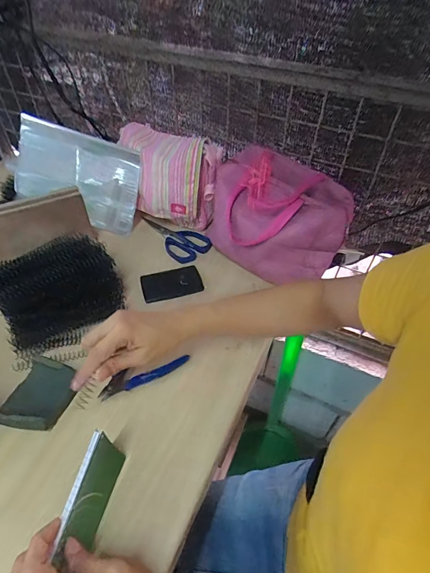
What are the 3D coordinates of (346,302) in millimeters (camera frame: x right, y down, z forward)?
(166, 20, 436)

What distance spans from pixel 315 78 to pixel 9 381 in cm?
65.1

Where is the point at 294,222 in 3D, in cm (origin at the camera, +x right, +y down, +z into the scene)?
(12.7, -10.2, 55.0)

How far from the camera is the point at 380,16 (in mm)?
576

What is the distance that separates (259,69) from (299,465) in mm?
672

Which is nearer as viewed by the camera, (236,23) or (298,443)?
(236,23)

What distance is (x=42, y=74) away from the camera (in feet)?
2.56

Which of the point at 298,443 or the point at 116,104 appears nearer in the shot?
the point at 116,104

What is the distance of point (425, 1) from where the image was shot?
52.2 cm

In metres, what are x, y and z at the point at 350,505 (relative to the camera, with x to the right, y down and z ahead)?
(0.096, 0.156, 0.245)

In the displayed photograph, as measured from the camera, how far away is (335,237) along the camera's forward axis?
22.43 inches

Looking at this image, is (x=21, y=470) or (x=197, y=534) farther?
(x=197, y=534)

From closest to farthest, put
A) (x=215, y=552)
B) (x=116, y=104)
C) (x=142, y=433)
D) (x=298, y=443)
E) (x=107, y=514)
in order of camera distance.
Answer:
(x=107, y=514), (x=142, y=433), (x=215, y=552), (x=116, y=104), (x=298, y=443)

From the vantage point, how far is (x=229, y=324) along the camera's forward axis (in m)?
0.45

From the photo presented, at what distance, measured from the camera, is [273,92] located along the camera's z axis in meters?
0.61

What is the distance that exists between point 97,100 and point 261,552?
893mm

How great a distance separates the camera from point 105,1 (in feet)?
1.96

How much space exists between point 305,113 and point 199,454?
60.0 cm

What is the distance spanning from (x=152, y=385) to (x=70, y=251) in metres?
0.24

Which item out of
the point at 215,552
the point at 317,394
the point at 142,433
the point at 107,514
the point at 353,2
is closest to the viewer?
the point at 107,514

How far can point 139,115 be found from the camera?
743mm

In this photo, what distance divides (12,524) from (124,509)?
121 mm

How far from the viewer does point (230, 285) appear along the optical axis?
2.011 ft
